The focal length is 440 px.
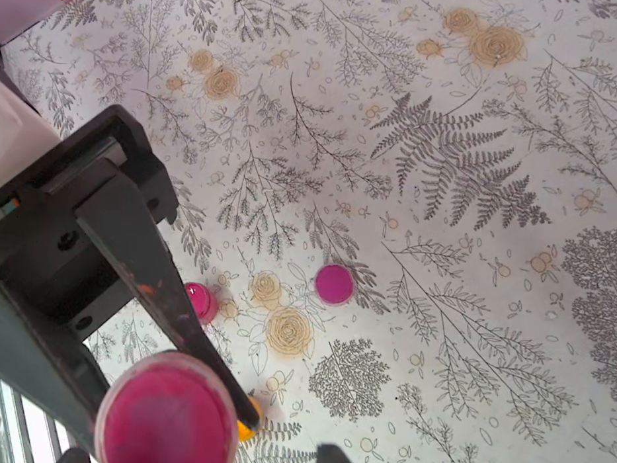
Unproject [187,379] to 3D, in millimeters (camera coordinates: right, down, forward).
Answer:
(-27, 31, 96)

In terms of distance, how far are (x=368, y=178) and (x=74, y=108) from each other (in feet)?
1.147

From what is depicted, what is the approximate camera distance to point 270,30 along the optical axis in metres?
0.495

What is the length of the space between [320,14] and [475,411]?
38.2 centimetres

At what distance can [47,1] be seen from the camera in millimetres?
586

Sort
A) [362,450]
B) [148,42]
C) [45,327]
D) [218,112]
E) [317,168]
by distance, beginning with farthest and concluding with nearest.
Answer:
1. [148,42]
2. [218,112]
3. [317,168]
4. [362,450]
5. [45,327]

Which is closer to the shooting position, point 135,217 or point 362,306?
point 135,217

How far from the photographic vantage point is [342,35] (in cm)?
48.6

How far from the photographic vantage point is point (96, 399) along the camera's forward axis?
117 millimetres

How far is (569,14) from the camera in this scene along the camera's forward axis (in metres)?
0.473

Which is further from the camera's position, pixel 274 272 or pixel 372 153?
pixel 372 153

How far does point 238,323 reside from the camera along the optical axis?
1.307 ft

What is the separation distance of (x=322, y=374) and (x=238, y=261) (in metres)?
0.117

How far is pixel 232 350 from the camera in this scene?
1.283ft

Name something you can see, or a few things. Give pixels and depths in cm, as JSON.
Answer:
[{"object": "purplish-topped pot", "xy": [333, 284], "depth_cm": 39.5}]

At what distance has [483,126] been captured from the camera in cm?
44.2

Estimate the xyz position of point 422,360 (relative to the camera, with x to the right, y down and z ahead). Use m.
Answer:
(0.083, 0.094, 0.383)

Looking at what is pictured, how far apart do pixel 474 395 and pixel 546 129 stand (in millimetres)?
218
